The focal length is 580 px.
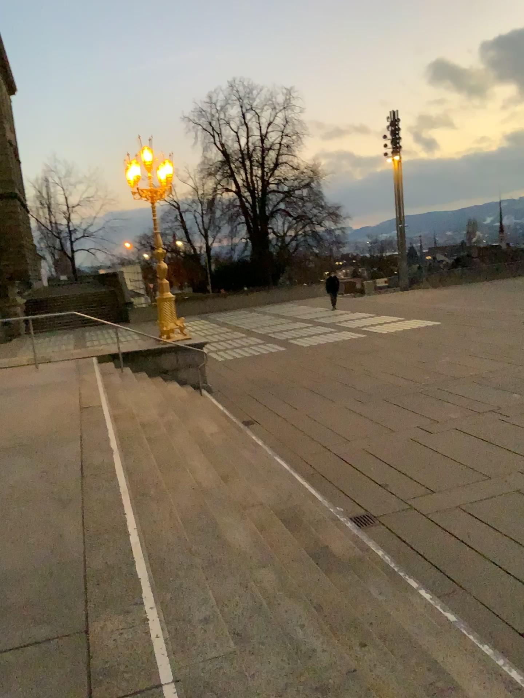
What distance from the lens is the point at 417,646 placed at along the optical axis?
11.2ft

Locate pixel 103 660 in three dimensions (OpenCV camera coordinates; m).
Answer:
(-0.67, 1.36, 2.47)

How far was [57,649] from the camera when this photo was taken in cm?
257

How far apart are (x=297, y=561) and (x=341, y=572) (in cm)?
36

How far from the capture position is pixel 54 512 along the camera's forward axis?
159 inches

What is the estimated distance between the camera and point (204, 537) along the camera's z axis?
4.02 meters

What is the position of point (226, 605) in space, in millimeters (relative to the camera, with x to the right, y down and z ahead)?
(-191, 1469, 3229)

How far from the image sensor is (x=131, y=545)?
11.5 feet

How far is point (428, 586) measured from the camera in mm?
4531

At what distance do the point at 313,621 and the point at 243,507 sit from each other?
1.61 m

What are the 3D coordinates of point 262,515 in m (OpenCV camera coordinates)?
(0.01, 1.47, 4.89)

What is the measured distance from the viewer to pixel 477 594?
14.6ft

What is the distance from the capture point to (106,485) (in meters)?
4.43

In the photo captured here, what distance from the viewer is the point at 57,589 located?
3.06 metres
